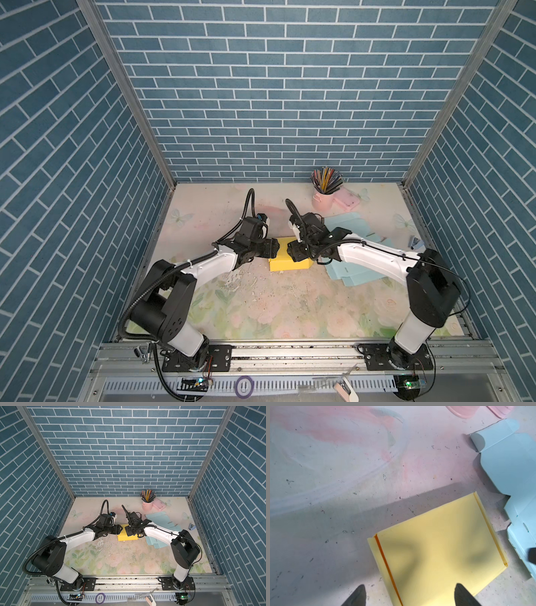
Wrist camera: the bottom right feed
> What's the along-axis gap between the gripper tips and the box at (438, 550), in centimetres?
5.0 cm
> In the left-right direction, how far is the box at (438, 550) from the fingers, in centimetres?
right by 3.5 cm
